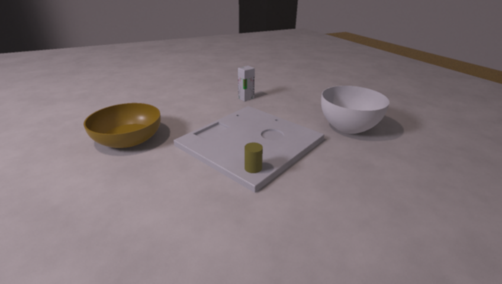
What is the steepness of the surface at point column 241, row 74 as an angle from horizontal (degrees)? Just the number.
90
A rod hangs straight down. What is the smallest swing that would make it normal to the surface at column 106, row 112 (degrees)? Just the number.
83
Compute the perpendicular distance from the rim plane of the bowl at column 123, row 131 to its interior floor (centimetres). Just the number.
3.1
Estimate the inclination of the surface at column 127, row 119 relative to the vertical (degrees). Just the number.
44
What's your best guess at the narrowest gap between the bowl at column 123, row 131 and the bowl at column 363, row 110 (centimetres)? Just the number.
26.1
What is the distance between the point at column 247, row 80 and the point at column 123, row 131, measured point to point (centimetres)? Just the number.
24.8
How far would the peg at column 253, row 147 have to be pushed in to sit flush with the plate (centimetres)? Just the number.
3.2
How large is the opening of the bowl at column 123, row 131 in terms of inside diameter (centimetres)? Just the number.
10.5
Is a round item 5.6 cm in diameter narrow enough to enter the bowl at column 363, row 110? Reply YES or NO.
YES
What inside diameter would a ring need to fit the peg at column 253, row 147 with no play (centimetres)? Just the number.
2.3
